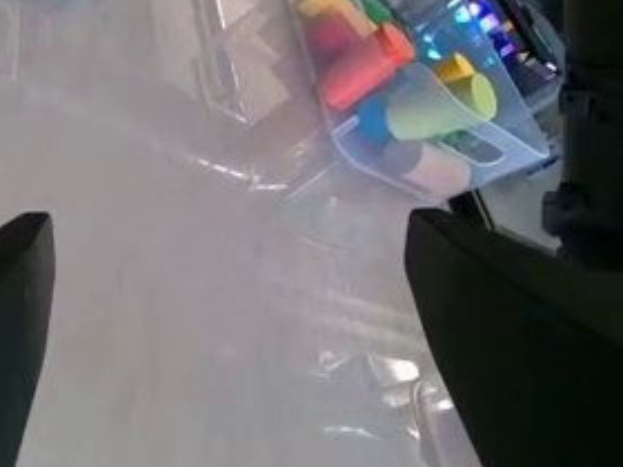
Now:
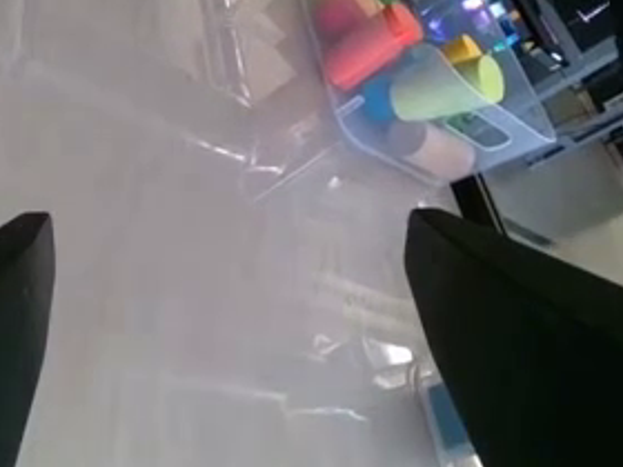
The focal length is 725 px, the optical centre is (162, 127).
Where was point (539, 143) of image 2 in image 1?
[533, 158]
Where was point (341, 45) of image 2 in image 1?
[335, 66]
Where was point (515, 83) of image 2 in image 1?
[507, 98]
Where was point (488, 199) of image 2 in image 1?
[485, 213]
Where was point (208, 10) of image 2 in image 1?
[203, 29]
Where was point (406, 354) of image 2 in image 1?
[411, 370]
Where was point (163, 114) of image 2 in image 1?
[161, 136]
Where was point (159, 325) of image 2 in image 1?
[162, 345]
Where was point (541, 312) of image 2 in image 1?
on the gripper
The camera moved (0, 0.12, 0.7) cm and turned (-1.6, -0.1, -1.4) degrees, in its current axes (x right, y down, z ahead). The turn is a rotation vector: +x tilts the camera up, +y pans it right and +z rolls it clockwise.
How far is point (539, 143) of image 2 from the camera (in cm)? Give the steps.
Match in image 1: (533, 158)
Lens distortion: small
With the camera's turn undone = (533, 158) rotated by (1.6, 0.1, 1.4) degrees = (534, 147)
Shift in x = 534 - 539 = -5 px, too small to triangulate
Estimated depth ≈ 46.7 cm
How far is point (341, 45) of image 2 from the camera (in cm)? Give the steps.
Match in image 1: (335, 66)
Lens distortion: small
With the camera's turn undone = (335, 66) rotated by (1.6, 0.1, 1.4) degrees = (338, 50)
Shift in y = 50 - 45 = 5 px, too small to triangulate
Estimated depth ≈ 48.2 cm
